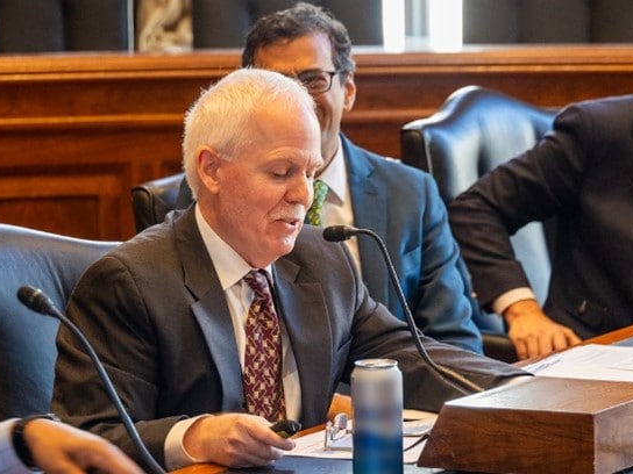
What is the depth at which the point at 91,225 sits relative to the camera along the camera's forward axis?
9018 millimetres

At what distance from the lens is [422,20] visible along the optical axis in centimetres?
1374

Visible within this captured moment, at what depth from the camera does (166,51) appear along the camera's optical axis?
32.5ft

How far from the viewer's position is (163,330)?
14.8 feet

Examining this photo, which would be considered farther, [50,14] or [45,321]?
[50,14]

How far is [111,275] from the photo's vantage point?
178 inches

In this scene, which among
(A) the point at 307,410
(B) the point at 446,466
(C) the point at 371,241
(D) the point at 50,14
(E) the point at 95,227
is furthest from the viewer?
(D) the point at 50,14

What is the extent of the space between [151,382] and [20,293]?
89cm

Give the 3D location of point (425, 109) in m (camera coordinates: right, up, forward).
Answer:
(0.32, 0.37, 9.46)

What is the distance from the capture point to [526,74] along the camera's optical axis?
953 cm

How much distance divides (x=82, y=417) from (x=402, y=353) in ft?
2.81

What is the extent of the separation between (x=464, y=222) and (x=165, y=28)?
5.19 metres

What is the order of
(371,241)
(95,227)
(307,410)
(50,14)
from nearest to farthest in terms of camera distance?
(307,410) < (371,241) < (95,227) < (50,14)

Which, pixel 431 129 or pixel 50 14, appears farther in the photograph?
pixel 50 14

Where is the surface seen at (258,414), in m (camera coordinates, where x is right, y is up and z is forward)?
(-0.08, -0.26, 4.70)

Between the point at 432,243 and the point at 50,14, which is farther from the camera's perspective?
the point at 50,14

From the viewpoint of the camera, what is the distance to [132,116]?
9105 mm

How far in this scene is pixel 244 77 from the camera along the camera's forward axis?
15.2ft

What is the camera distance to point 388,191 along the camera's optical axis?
6.60 metres

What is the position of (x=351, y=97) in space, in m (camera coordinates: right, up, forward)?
(0.08, 0.31, 7.03)

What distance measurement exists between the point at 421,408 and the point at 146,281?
544 millimetres

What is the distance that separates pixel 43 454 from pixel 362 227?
2867 mm

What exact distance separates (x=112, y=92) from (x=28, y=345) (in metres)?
4.23
